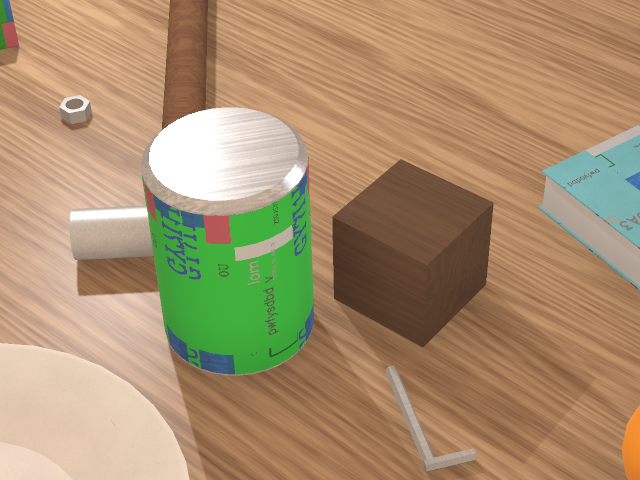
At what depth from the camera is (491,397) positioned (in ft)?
1.96

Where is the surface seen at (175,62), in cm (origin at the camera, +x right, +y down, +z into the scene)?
(-8.7, -10.6, 76.6)

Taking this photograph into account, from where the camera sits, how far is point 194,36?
0.79 m

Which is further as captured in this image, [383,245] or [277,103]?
[277,103]

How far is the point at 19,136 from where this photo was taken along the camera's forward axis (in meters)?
0.76

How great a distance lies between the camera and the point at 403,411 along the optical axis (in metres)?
0.59

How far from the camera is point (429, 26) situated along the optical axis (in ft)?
2.73

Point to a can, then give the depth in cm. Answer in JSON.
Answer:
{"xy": [231, 238], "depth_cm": 54.8}

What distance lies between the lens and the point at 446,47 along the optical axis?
32.06 inches

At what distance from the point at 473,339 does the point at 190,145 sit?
0.562 feet

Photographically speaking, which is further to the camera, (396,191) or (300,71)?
(300,71)

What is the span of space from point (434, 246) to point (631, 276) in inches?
4.77

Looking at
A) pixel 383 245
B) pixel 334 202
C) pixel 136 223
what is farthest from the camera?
pixel 334 202

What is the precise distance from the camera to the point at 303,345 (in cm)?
62.0

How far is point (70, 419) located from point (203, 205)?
12.2 centimetres

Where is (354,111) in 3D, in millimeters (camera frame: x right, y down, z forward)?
(21, -77, 766)

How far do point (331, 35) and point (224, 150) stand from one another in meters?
0.28

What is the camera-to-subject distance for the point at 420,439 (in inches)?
22.62

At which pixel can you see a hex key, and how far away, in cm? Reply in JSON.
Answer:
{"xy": [419, 432], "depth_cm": 57.7}
